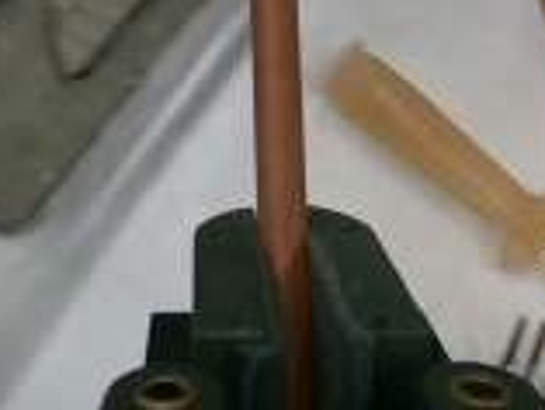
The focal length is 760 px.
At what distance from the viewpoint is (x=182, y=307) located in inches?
8.01

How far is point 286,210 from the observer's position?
0.097 m

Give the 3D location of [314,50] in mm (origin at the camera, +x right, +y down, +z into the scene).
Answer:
(13, -51, 251)

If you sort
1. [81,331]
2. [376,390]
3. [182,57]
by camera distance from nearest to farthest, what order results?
[376,390], [81,331], [182,57]

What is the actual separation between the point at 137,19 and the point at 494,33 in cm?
12.0

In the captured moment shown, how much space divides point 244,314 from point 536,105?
0.620 feet

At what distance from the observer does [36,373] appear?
0.631 feet

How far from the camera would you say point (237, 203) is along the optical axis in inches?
8.68

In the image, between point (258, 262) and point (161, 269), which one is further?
point (161, 269)

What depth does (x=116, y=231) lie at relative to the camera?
214 millimetres

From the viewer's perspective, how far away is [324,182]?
22.6 centimetres

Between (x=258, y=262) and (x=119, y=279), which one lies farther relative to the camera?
(x=119, y=279)

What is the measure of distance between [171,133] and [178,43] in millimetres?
36

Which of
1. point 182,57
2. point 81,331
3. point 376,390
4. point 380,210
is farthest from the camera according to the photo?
point 182,57

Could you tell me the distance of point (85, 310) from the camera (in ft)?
0.661

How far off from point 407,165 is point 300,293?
14.3 cm

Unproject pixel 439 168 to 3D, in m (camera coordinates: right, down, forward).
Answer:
(0.048, -0.011, 0.224)

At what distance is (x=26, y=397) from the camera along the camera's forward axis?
0.620 feet

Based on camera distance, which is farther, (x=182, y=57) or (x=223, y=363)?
(x=182, y=57)

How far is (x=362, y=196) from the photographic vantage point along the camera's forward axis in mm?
224

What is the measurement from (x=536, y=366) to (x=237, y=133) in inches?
4.20

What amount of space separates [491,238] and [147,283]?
9.8 cm

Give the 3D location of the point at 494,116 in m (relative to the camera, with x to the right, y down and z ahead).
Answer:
(0.068, -0.027, 0.241)
